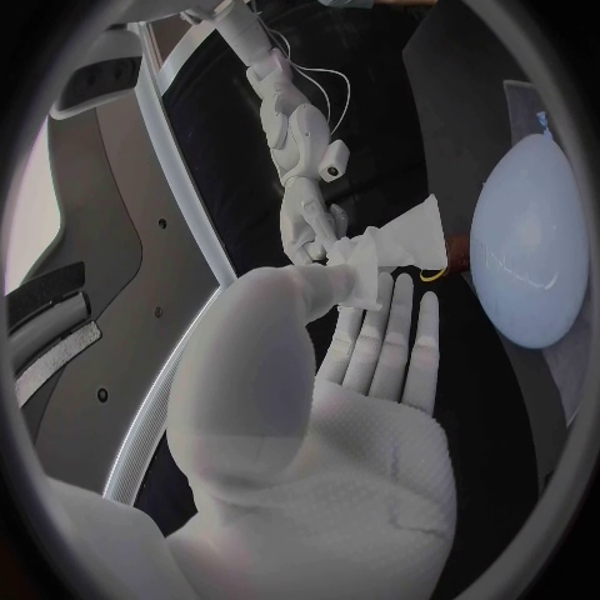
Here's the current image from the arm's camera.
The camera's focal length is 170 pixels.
* **viewer distance to the spot at (x=194, y=318):** 1.16 m
* **the spot at (x=245, y=195) camera depth:** 1.15 m
* **the spot at (x=221, y=288) range from camera:** 1.40 m
* **distance from camera to the spot at (x=208, y=289):** 1.30 m
* **the spot at (x=248, y=210) camera depth:** 1.22 m
